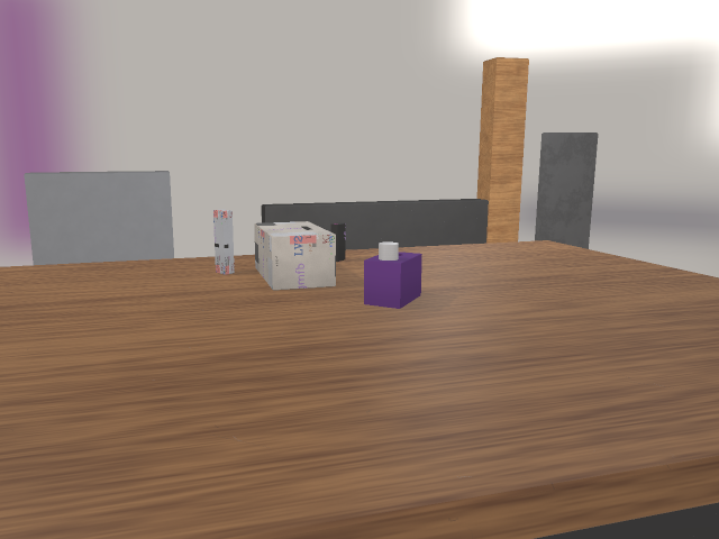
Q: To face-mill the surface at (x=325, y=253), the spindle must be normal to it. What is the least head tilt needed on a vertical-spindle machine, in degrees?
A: 90 degrees
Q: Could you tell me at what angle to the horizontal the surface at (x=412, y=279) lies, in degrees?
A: 90 degrees
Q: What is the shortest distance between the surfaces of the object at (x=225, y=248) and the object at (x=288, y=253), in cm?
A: 3.5 centimeters
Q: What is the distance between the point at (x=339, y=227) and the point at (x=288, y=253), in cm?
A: 20.9 centimeters
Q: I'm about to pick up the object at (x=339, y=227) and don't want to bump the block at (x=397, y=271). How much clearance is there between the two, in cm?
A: 21.3 centimeters
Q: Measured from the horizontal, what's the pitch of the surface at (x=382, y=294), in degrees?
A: 90 degrees
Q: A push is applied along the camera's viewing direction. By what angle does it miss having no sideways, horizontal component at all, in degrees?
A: 79 degrees
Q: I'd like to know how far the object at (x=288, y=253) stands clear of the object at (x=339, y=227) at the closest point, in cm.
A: 4.9 centimeters
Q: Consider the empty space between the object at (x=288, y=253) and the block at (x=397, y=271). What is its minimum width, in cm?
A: 7.0 centimeters
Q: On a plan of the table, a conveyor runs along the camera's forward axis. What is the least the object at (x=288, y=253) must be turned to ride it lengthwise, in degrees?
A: 18 degrees
